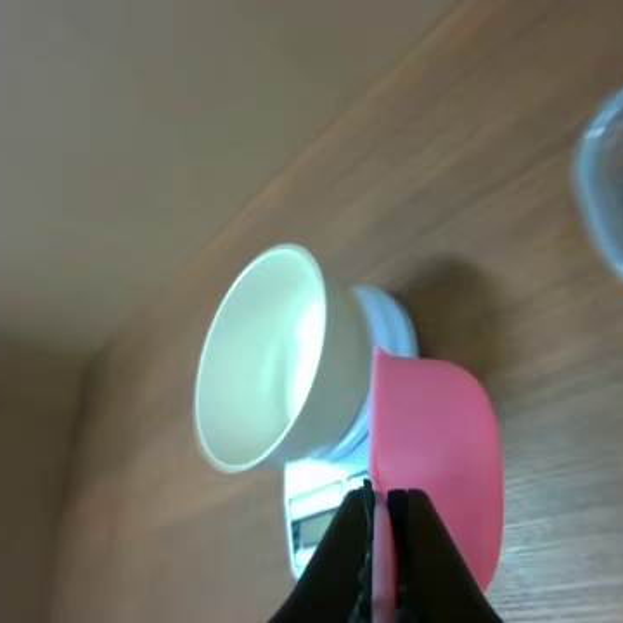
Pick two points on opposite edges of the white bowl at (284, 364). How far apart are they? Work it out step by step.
True span ≈ 15.6 cm
Edge pixels: (277, 464), (291, 245)
Apparent span = √((291 - 277)² + (464 - 245)²) = 219 px
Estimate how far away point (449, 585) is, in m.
0.062
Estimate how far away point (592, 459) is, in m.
0.312
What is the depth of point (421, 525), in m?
0.077
